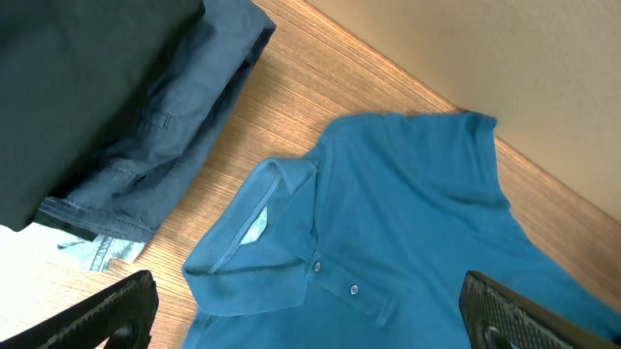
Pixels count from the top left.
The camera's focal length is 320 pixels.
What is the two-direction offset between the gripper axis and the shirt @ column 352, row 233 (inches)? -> right: 2.1 inches, down: 6.8 inches
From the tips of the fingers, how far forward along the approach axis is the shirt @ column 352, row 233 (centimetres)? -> about 25.9 centimetres
